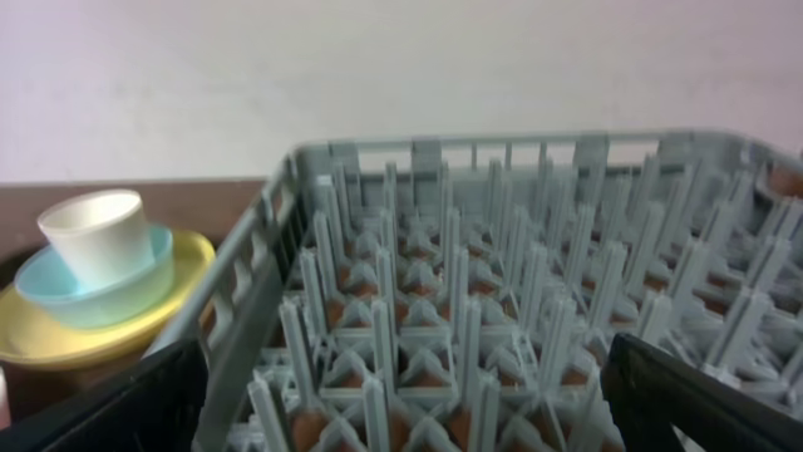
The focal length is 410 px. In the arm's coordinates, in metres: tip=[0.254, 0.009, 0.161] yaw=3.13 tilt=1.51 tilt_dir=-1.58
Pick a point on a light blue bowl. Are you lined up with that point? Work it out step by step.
Light blue bowl: at (95, 308)
Where the gripper would land if lowered vertically: below the picture
Offset right in the picture ~ -0.257 m
Offset up in the picture ~ 0.190 m
Picture right, in the arm's axes = (cos(yaw), sin(yaw)) = (cos(3.13), sin(3.13)) = (-1.000, 0.012)
Picture up, in the arm's axes = (-sin(yaw), cos(yaw)) = (-0.012, -1.000)
Move = offset right * picture right + offset up * picture up = -0.257 * (-1.000, 0.012) + 0.190 * (-0.012, -1.000) = (0.255, -0.193) m
New position = tip + move = (0.254, 0.009) + (0.255, -0.193) = (0.509, -0.184) m
Distance to move = sqrt(0.255**2 + (-0.193)**2) = 0.320 m
Lined up (within 0.02 m)? 0.320 >= 0.02, so no
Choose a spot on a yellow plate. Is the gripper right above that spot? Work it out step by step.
Yellow plate: at (45, 345)
Where the gripper would land if lowered vertically: below the picture
Offset right in the picture ~ -0.299 m
Offset up in the picture ~ 0.176 m
Picture right, in the arm's axes = (cos(yaw), sin(yaw)) = (cos(3.13), sin(3.13)) = (-1.000, 0.012)
Picture up, in the arm's axes = (-sin(yaw), cos(yaw)) = (-0.012, -1.000)
Move = offset right * picture right + offset up * picture up = -0.299 * (-1.000, 0.012) + 0.176 * (-0.012, -1.000) = (0.297, -0.180) m
New position = tip + move = (0.254, 0.009) + (0.297, -0.180) = (0.551, -0.171) m
Distance to move = sqrt(0.297**2 + (-0.180)**2) = 0.347 m
Lined up (within 0.02 m)? 0.347 >= 0.02, so no
